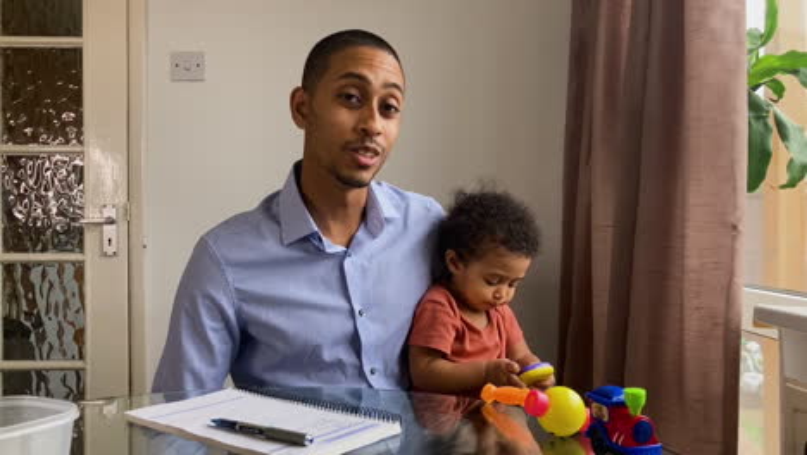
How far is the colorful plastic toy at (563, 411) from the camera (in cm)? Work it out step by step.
Edge pixels: (537, 418), (588, 418)
Physical size across the line of sight ≈ 6.4 cm
Size in the image = 588 - 537 = 51 px
Focal length ≈ 750 px
Distance from the camera = focal length × physical size / size in the image = 750 × 6.4 / 51 = 94.1 cm
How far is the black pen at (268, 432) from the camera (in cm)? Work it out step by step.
Edge pixels: (210, 422), (312, 441)
Physical size across the line of sight ≈ 11.9 cm
Size in the image = √((312 - 210)² + (441 - 422)²) = 104 px
Distance from the camera = focal length × physical size / size in the image = 750 × 11.9 / 104 = 85.8 cm
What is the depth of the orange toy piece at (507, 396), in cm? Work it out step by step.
Edge pixels: (480, 392), (526, 398)
Physical size across the line of sight ≈ 6.3 cm
Size in the image = √((526 - 480)² + (398 - 392)²) = 46 px
Distance from the camera = focal length × physical size / size in the image = 750 × 6.3 / 46 = 102.7 cm
